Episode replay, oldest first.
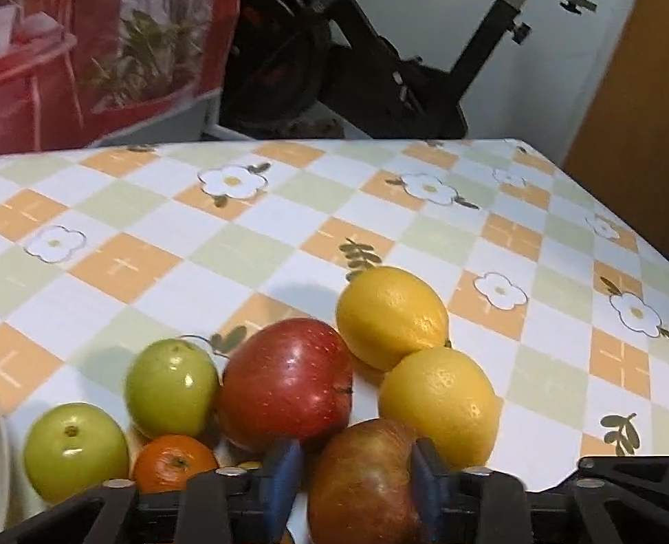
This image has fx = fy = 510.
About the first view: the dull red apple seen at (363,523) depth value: 133 millimetres
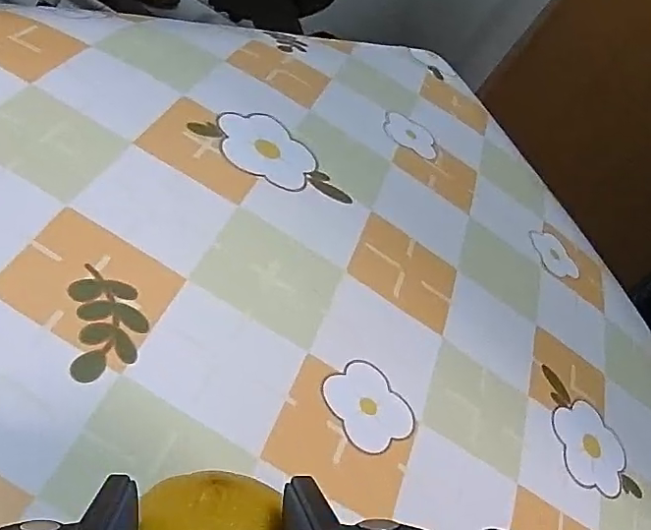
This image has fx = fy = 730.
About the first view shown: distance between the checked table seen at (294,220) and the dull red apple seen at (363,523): 243 millimetres
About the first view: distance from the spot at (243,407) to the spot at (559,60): 1320 millimetres
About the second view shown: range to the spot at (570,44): 719 millimetres
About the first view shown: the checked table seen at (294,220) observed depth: 349 millimetres
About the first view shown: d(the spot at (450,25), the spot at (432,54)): 100 millimetres
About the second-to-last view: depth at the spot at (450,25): 1237 millimetres
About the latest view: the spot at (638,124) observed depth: 726 millimetres
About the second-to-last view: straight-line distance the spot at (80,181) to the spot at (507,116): 1223 millimetres
